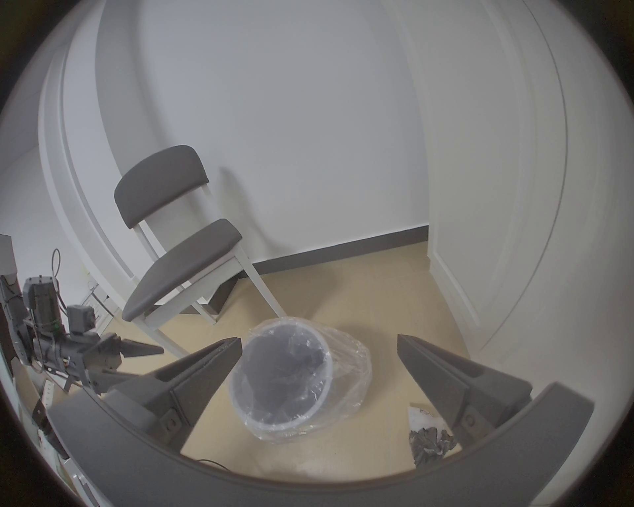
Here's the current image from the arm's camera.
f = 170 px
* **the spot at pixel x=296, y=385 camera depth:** 376 mm
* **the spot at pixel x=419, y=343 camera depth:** 72 mm
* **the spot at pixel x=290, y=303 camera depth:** 757 mm
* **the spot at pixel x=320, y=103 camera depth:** 503 mm
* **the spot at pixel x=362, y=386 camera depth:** 245 mm
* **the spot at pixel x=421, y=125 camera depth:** 501 mm
